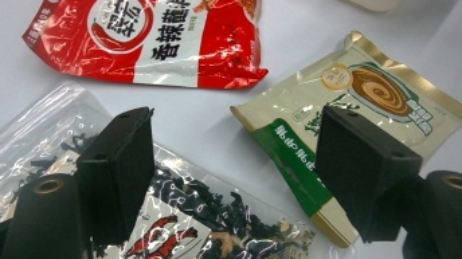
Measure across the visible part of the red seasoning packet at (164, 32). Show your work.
Physical size ≈ 21.0 cm
Edge pixels: (30, 24), (258, 39)
Apparent size = √((258 - 30)² + (39 - 24)²) = 228 px
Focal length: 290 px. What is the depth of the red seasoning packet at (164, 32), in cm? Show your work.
Distance = focal length × physical size / apparent size = 290 × 21.0 / 228 = 26.7 cm
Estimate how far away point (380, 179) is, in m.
0.076
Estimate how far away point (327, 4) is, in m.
0.338
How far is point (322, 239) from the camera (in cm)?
20.2
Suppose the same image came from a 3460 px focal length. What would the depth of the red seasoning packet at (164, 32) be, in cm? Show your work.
Distance = focal length × physical size / apparent size = 3460 × 21.0 / 228 = 318.7 cm
